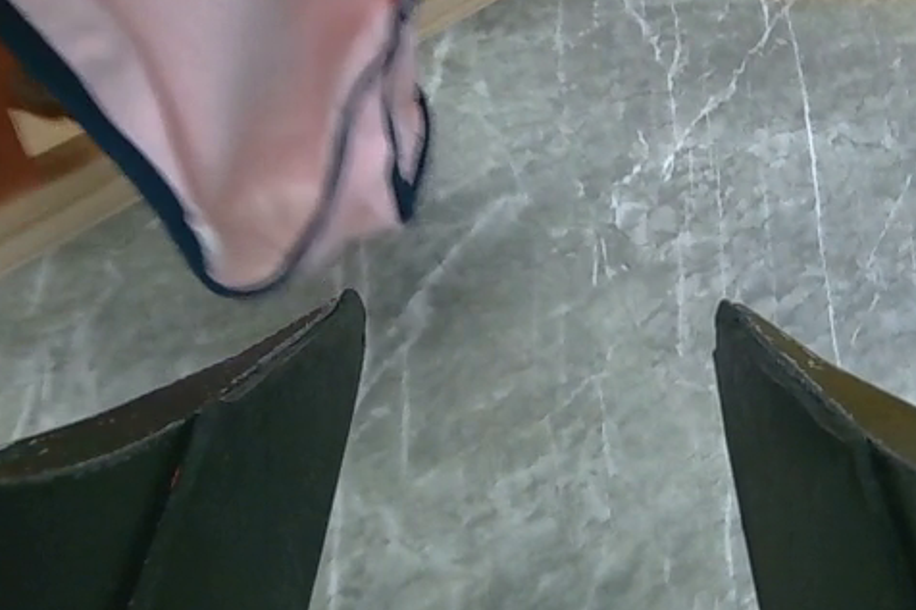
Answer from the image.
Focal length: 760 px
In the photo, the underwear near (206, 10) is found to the left of the gripper.
